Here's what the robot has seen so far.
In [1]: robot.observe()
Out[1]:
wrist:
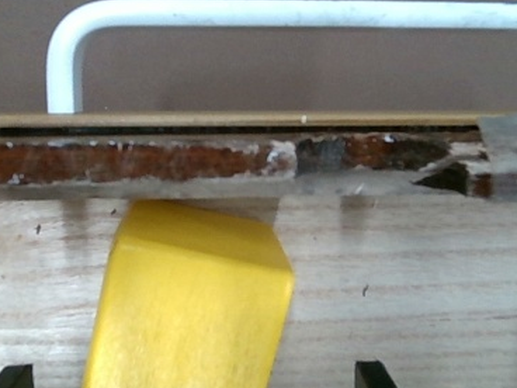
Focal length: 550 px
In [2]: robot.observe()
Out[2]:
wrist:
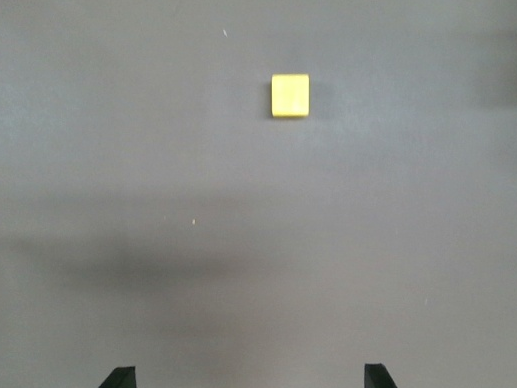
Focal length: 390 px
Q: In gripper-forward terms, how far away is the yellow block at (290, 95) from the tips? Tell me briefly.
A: It's 37.4 cm.
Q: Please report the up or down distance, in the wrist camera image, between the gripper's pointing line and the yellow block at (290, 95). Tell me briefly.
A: Estimate: 19.8 cm up.
